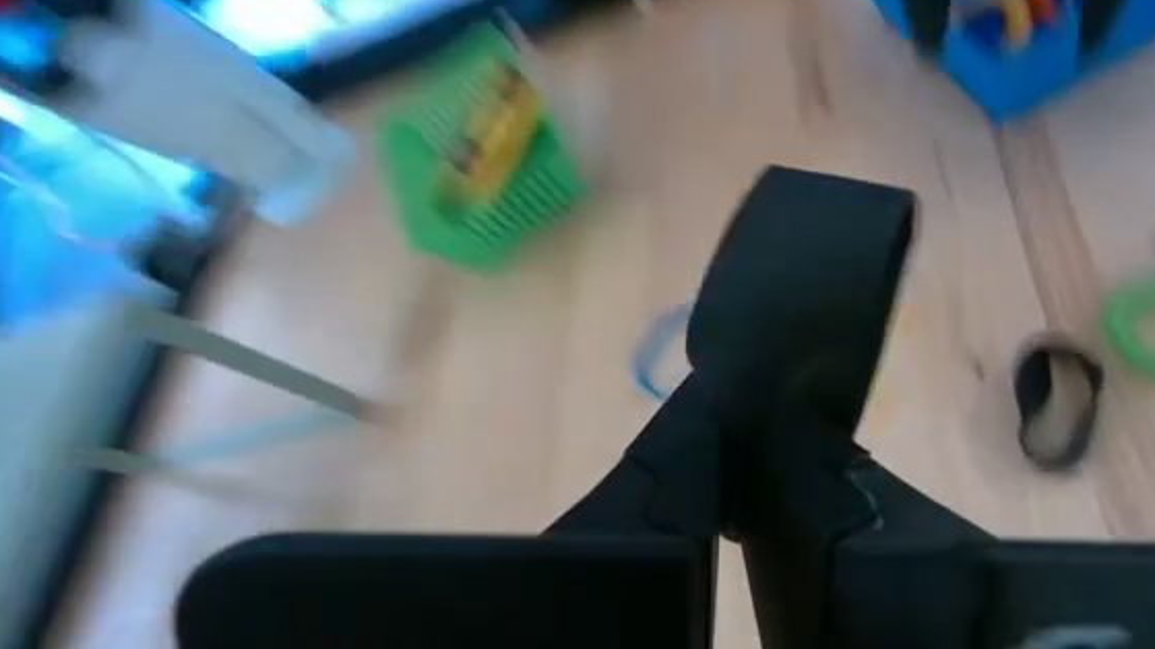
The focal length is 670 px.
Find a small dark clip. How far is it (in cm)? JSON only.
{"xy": [1056, 399], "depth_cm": 26.5}
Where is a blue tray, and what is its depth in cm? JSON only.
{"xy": [1025, 11], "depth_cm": 33.0}
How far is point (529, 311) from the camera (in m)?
0.408
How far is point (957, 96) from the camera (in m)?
0.357
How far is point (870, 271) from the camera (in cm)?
9.3
